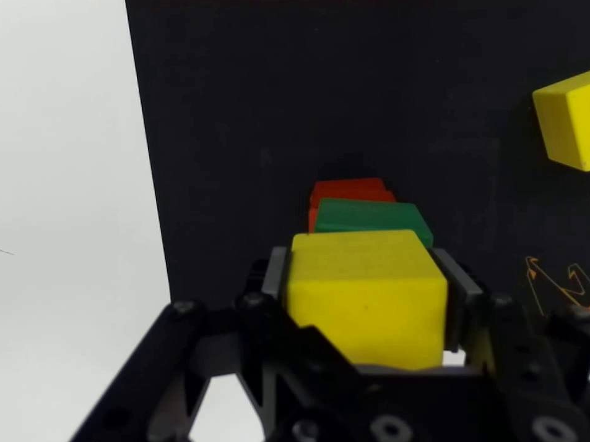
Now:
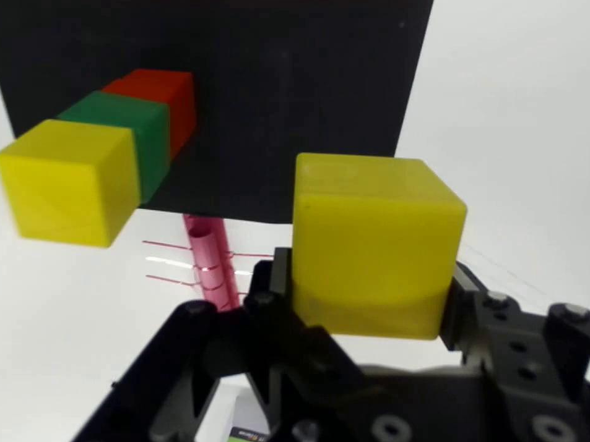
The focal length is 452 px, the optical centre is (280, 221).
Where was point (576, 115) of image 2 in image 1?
out of view
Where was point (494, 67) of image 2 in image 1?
out of view
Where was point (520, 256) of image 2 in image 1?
out of view
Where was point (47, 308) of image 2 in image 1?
out of view
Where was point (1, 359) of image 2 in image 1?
out of view
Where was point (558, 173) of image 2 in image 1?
out of view
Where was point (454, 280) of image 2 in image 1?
on the gripper
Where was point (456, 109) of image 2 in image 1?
out of view
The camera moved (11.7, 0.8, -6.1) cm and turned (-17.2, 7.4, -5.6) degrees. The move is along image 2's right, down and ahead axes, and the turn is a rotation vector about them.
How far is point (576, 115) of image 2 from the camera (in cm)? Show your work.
Same point in image 1: out of view, so can't triangulate
Depth by eye: about 38.8 cm
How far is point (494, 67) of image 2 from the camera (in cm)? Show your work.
Same point in image 1: out of view, so can't triangulate
Depth by eye: about 37.2 cm
